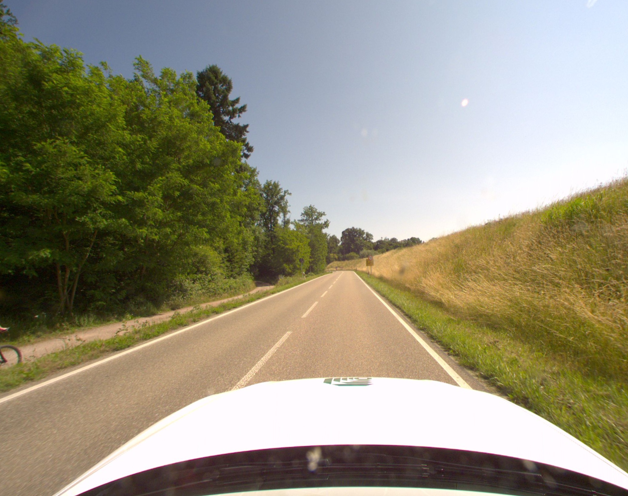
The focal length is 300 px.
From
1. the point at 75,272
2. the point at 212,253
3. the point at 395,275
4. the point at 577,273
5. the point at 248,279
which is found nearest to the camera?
the point at 577,273

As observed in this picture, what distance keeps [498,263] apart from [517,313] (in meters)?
4.64

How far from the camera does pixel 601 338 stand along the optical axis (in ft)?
12.1

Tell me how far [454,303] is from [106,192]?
40.6 ft

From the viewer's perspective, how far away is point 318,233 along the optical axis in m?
65.5

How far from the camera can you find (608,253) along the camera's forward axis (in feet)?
22.6

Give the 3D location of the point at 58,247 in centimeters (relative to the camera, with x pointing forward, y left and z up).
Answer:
(1249, 972, -2)

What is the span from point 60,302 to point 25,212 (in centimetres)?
514

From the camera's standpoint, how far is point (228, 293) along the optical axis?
26569 millimetres

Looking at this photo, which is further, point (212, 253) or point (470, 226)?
point (212, 253)

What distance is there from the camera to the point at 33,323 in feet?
40.9

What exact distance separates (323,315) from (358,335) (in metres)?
3.07

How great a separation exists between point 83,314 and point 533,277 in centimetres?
1656

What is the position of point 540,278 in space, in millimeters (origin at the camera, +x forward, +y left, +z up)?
(6724, -5587, -738)

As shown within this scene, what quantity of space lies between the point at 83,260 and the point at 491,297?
614 inches

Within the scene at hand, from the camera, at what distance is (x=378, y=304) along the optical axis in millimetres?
11311

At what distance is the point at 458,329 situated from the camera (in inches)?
231

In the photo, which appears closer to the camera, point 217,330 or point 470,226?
point 217,330

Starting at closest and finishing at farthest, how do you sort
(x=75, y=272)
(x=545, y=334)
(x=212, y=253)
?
1. (x=545, y=334)
2. (x=75, y=272)
3. (x=212, y=253)

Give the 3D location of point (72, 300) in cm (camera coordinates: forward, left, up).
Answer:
(1431, 1070, -235)

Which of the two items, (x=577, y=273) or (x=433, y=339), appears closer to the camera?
(x=433, y=339)

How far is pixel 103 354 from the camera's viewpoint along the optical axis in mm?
5711

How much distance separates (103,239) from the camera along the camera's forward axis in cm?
1986
